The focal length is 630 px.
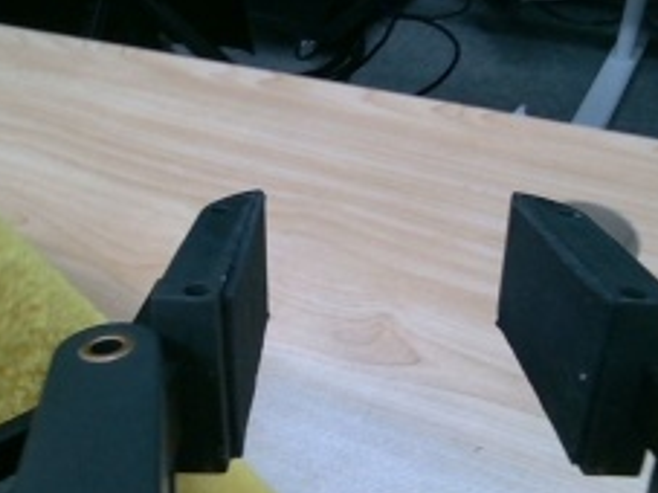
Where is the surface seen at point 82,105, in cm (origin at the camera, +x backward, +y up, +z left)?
(-42.6, 9.6, 16.7)

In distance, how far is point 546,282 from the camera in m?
0.087

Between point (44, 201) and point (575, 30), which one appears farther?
point (575, 30)

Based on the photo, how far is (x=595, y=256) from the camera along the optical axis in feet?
0.267

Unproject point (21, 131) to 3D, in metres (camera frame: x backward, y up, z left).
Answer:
(-0.412, 0.076, 0.202)

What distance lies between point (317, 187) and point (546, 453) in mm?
175

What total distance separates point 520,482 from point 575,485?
1.8cm

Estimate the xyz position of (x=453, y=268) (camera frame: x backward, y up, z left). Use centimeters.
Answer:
(-28.4, -1.0, -5.6)

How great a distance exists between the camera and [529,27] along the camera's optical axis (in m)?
1.630

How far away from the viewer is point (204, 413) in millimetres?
78

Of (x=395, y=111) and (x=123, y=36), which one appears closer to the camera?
(x=395, y=111)

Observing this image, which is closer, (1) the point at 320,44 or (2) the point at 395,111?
(2) the point at 395,111

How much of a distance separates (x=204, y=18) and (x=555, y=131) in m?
1.274

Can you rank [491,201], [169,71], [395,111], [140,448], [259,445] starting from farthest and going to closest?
[169,71], [395,111], [491,201], [259,445], [140,448]

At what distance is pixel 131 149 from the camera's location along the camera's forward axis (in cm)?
38.2

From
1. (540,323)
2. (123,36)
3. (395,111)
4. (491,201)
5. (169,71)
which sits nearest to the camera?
(540,323)

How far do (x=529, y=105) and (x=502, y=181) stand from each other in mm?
1175

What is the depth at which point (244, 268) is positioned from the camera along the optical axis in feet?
0.279

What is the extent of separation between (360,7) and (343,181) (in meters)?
1.398

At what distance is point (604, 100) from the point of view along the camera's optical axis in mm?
1315

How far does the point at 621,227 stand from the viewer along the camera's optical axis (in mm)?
287

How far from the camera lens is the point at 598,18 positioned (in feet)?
5.300

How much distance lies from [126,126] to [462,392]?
0.274 m
